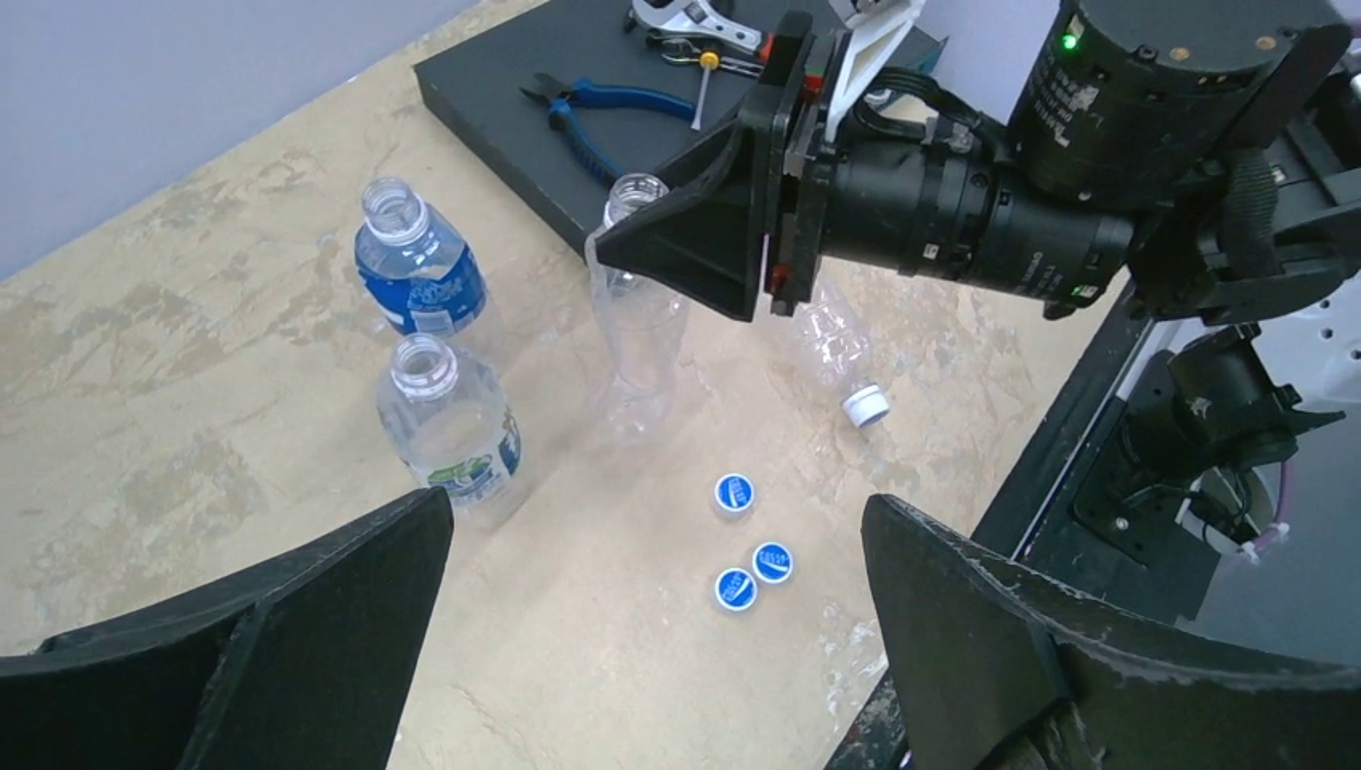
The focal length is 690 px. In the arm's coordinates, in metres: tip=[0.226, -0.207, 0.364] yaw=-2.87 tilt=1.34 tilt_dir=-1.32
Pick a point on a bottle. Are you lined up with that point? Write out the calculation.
Bottle: at (446, 416)
Going straight down, the gripper lands at: (633, 678)
Error right in the image ≈ -0.101 m
Error up in the image ≈ 0.107 m
Image right, in the arm's axes = (cos(yaw), sin(yaw)) = (cos(-2.87), sin(-2.87)) = (-0.963, -0.268)
Image up, in the arm's axes = (-sin(yaw), cos(yaw)) = (0.268, -0.963)
Move = error right * image right + error up * image up = -0.101 * (-0.963, -0.268) + 0.107 * (0.268, -0.963) = (0.126, -0.076) m
Goal = tip + move = (0.226, -0.207) + (0.126, -0.076) = (0.352, -0.283) m
Distance to move = sqrt(0.126^2 + (-0.076)^2) = 0.147 m
Lined up (within 0.02 m)? 0.147 >= 0.02, so no
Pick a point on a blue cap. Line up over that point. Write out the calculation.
Blue cap: at (734, 586)
Going straight down, the gripper lands at: (633, 678)
Error right in the image ≈ 0.068 m
Error up in the image ≈ 0.060 m
Image right, in the arm's axes = (cos(yaw), sin(yaw)) = (cos(-2.87), sin(-2.87)) = (-0.963, -0.268)
Image up, in the arm's axes = (-sin(yaw), cos(yaw)) = (0.268, -0.963)
Move = error right * image right + error up * image up = 0.068 * (-0.963, -0.268) + 0.060 * (0.268, -0.963) = (-0.049, -0.076) m
Goal = tip + move = (0.226, -0.207) + (-0.049, -0.076) = (0.177, -0.283) m
Distance to move = sqrt((-0.049)^2 + (-0.076)^2) = 0.090 m
Lined up already (within 0.02 m)? 0.090 >= 0.02, so no
